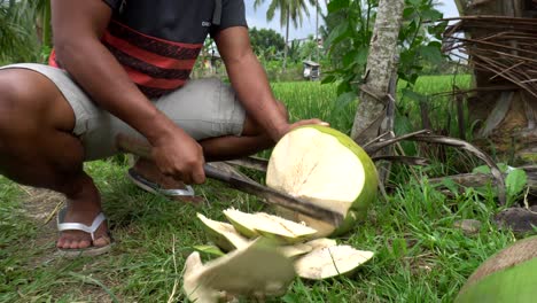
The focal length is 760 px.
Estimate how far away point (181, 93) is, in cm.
166.8
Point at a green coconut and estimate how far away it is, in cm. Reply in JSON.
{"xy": [324, 176], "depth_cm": 138.8}
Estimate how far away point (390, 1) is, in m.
1.649
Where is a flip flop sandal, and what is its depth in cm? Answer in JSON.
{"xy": [162, 191], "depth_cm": 173.2}
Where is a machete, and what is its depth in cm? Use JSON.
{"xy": [240, 184], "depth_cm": 133.4}
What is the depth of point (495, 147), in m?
1.759
